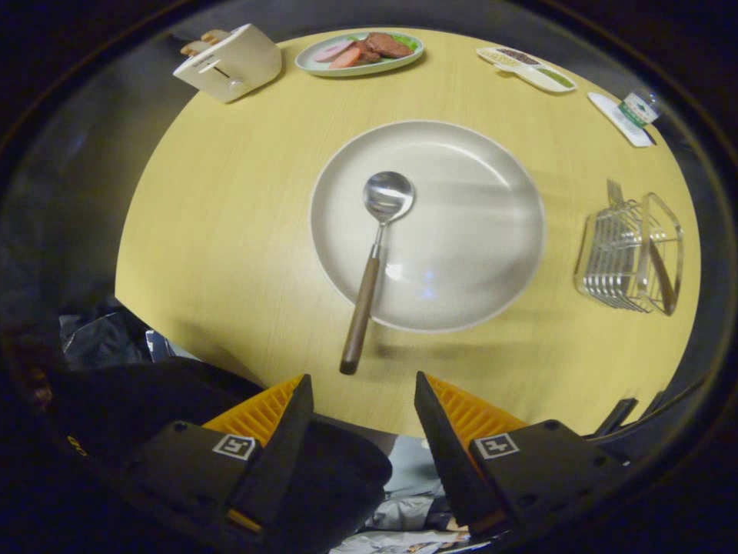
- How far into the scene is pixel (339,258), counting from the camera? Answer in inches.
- about 9.2 in
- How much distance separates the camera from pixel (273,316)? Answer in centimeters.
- about 25.5 cm
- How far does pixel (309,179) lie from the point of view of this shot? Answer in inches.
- about 10.2 in
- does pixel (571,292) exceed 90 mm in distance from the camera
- yep
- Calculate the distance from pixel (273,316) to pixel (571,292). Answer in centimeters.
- about 32.1 cm
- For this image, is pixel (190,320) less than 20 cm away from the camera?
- nope
